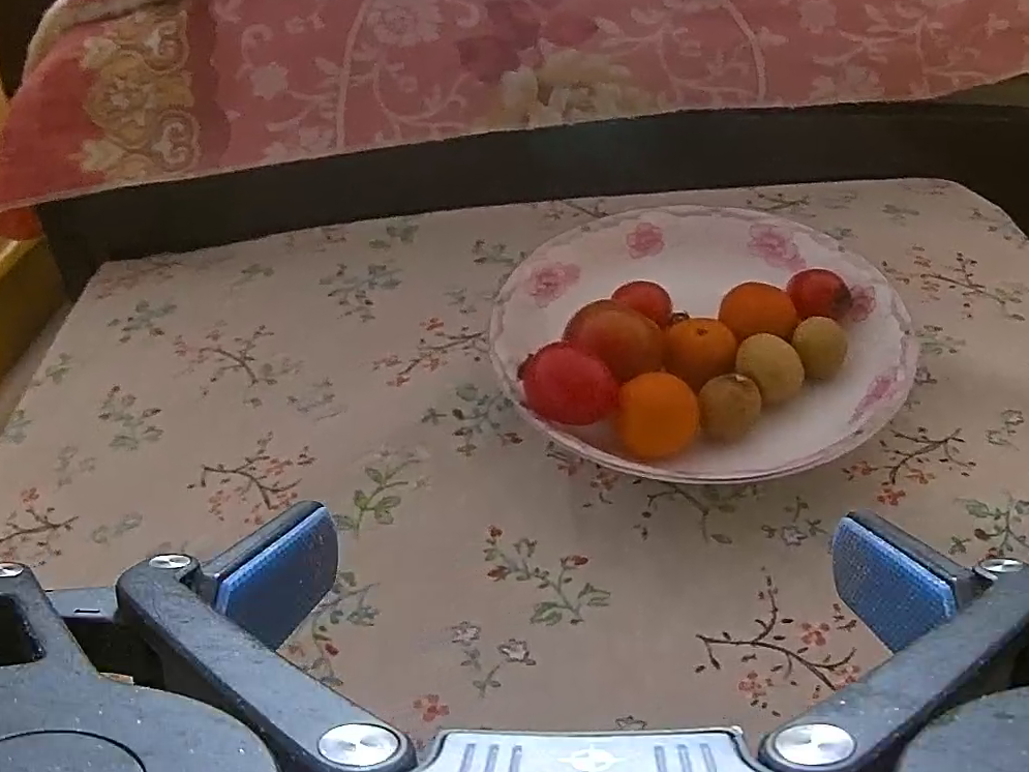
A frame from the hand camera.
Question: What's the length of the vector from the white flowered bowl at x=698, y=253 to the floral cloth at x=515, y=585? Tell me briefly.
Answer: Around 0.199 m.

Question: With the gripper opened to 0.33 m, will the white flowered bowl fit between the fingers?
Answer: Yes

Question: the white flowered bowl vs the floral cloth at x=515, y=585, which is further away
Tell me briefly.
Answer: Farther: the white flowered bowl

